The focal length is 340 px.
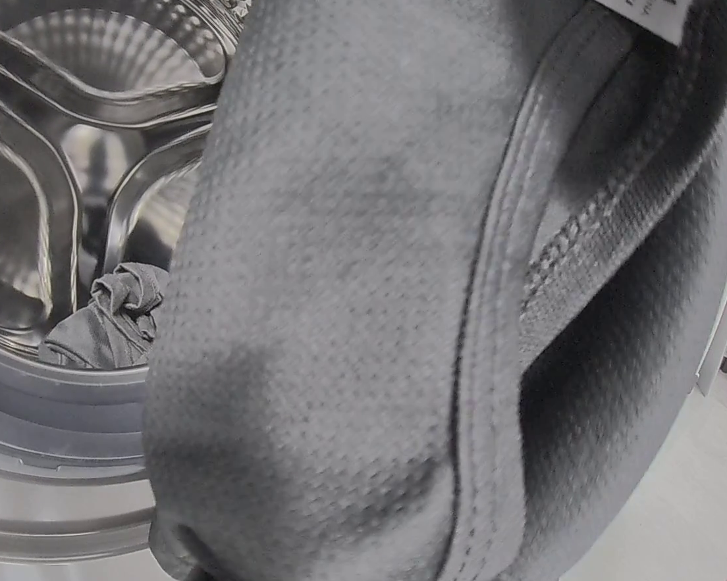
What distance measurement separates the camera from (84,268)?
1.030 feet

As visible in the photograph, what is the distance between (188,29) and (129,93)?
13.6 centimetres

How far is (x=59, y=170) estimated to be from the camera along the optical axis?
25.6 centimetres

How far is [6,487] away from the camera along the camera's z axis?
3.49 inches

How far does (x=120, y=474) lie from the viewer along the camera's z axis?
137mm

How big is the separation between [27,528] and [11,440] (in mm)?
65

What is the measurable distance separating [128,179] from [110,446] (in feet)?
1.03

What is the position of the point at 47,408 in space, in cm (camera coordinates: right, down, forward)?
(-16.5, 6.5, 12.5)

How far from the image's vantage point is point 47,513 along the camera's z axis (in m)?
0.11

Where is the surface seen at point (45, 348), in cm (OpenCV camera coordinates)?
(-27.5, 5.1, 21.4)

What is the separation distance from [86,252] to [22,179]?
113mm

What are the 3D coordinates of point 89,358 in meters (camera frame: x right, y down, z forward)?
(-0.223, 0.058, 0.220)

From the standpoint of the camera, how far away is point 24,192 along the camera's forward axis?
239 mm

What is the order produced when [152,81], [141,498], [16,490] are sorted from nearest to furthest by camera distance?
[16,490] < [141,498] < [152,81]

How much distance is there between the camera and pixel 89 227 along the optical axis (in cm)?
30.3

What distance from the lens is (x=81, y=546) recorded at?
0.12 meters

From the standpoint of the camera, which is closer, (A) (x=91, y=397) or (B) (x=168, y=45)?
(A) (x=91, y=397)

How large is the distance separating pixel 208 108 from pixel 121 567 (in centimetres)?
49.5

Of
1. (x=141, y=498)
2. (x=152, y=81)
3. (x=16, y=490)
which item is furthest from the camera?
(x=152, y=81)

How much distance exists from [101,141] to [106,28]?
148mm

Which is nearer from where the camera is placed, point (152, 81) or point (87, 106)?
point (87, 106)

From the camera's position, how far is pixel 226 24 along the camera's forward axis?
375mm

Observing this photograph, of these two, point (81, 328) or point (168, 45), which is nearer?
point (81, 328)
